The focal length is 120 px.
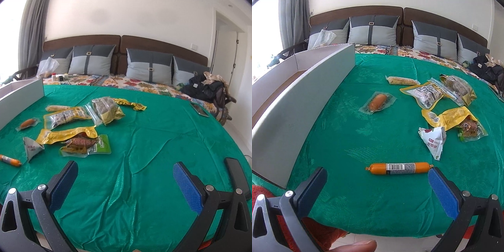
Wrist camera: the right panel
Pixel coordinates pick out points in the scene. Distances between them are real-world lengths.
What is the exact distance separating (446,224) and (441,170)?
0.309ft

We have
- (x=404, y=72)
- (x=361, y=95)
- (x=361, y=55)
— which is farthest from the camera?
(x=361, y=55)

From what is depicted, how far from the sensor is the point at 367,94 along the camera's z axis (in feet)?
0.997

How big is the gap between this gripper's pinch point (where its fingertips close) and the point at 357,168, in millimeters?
58

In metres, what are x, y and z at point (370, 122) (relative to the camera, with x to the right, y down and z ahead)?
(-0.016, -0.008, 0.237)

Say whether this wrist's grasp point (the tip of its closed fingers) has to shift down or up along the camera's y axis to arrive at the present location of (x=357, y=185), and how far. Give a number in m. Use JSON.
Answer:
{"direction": "down", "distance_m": 0.042}

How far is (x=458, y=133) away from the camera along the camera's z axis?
8.80 inches

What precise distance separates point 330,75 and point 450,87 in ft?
1.172

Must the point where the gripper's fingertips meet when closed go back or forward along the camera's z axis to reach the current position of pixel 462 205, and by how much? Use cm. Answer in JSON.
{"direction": "back", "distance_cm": 8.0}

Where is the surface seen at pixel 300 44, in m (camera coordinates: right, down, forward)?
(-1.123, -1.213, 1.155)

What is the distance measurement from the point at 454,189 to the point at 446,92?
34.1 centimetres

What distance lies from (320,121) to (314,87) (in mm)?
75

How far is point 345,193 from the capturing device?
14.4 cm

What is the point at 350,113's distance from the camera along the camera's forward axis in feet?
0.827

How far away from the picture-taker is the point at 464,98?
0.290m

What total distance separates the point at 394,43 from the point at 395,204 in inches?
56.25

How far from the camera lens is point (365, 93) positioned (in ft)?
1.006

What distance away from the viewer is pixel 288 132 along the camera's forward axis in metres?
0.151

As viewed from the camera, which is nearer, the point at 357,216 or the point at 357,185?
the point at 357,216

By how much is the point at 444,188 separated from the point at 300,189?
0.106 metres

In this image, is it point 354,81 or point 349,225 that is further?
point 354,81

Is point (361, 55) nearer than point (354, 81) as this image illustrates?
No

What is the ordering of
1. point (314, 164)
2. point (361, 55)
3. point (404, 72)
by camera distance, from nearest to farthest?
point (314, 164), point (404, 72), point (361, 55)

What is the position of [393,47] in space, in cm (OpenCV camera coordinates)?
(16.2, -83.9, 106.6)

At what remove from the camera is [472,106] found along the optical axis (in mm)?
305

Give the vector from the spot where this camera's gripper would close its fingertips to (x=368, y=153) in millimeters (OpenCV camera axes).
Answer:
(-14, 2, 63)

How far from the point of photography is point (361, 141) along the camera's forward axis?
20.7 centimetres
